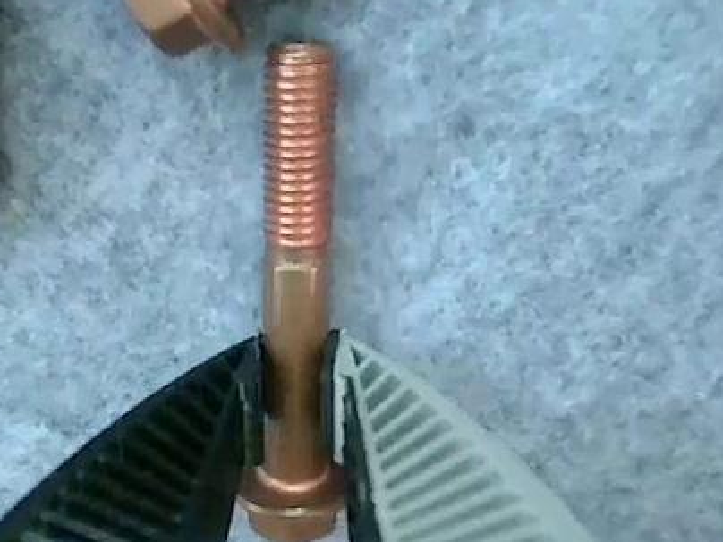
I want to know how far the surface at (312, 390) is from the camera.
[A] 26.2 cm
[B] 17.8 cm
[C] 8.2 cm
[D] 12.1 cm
D
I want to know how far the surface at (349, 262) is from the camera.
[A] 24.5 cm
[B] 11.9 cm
B
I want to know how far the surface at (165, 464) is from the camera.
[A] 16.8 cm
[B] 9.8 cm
B
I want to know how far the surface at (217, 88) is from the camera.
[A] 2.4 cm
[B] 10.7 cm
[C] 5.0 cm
B
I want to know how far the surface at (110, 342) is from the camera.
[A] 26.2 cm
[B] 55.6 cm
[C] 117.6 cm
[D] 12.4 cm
D
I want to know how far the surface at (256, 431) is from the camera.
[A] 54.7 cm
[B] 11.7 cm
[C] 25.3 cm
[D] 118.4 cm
B
